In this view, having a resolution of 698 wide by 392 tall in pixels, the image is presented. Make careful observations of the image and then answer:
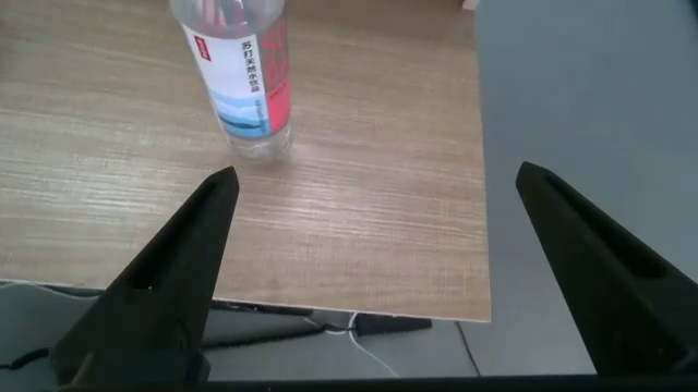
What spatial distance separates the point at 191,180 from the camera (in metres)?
0.31

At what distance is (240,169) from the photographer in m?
0.32
